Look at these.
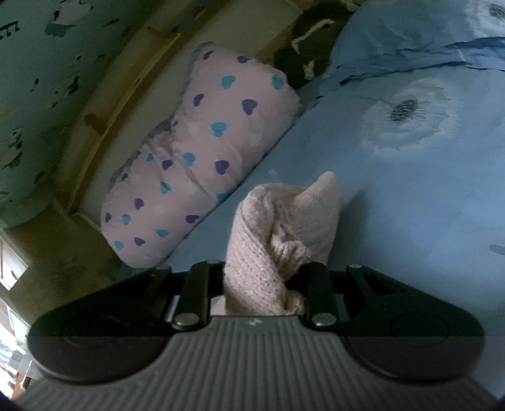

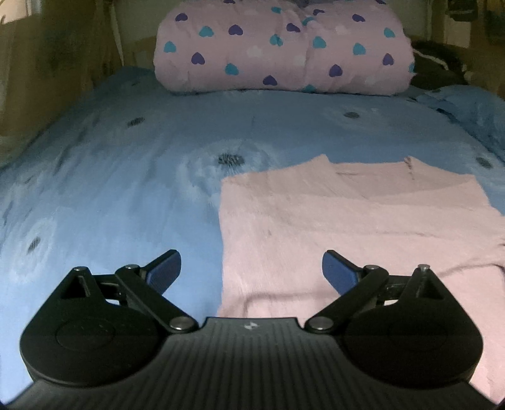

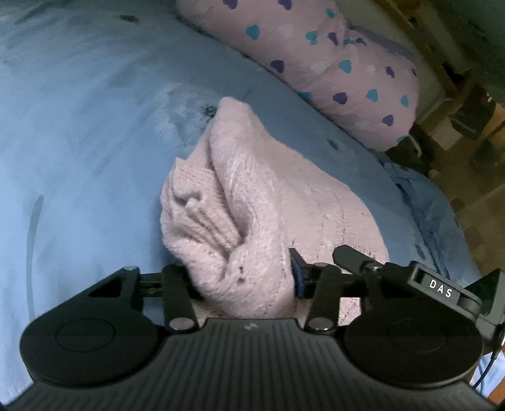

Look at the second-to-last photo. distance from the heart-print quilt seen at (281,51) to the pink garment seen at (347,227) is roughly fifty-five centimetres
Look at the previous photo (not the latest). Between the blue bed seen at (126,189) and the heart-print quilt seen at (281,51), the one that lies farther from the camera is the heart-print quilt.
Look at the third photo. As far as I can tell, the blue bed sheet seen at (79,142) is sixteen centimetres from the camera.
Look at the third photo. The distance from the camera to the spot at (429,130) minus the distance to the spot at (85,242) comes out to one hundred one centimetres.
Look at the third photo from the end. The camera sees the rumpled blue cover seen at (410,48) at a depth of thirty centimetres.
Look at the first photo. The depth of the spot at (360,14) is forty-four centimetres.
